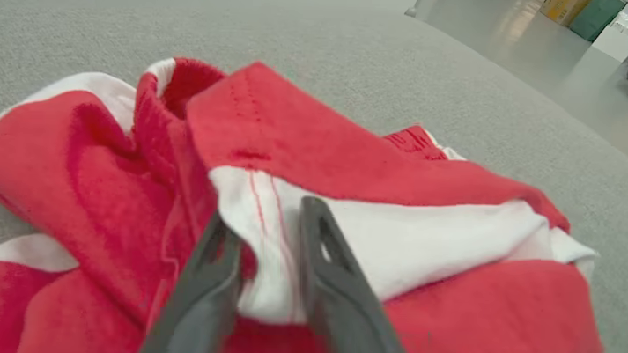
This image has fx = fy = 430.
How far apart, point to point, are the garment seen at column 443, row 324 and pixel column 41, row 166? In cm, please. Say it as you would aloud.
Eleven centimetres.
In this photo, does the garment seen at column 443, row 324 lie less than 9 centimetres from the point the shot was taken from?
No.
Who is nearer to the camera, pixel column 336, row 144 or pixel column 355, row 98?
Pixel column 336, row 144.
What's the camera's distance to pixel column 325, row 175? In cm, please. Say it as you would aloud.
Eleven centimetres.
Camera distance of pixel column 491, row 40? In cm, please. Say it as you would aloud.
Two hundred twenty-nine centimetres.
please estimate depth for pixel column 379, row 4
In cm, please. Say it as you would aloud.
Ninety-six centimetres.
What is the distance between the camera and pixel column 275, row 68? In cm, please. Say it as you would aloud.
Twenty-eight centimetres.
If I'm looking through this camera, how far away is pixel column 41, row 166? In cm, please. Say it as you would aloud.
Eleven centimetres.
